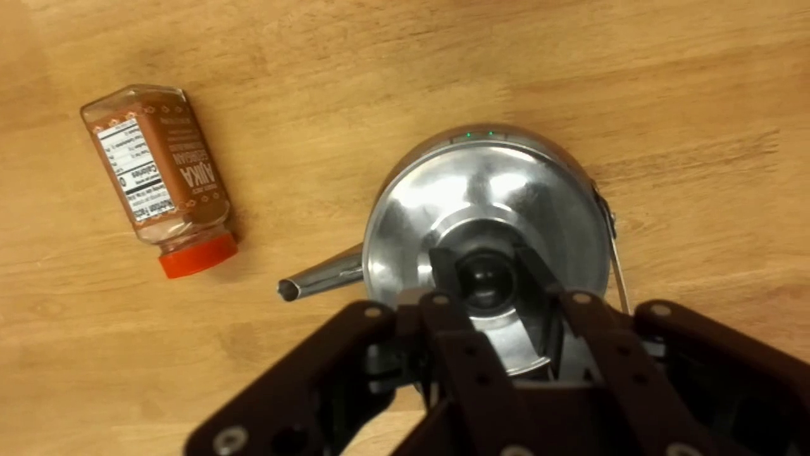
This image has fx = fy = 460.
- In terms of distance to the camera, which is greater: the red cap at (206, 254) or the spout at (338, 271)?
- The red cap.
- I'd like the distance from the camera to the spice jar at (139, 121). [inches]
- 9.8 in.
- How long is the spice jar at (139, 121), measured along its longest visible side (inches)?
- 4.2 in.
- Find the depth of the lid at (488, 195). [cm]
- 17.5 cm.
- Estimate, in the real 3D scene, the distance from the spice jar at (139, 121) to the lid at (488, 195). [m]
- 0.194 m.
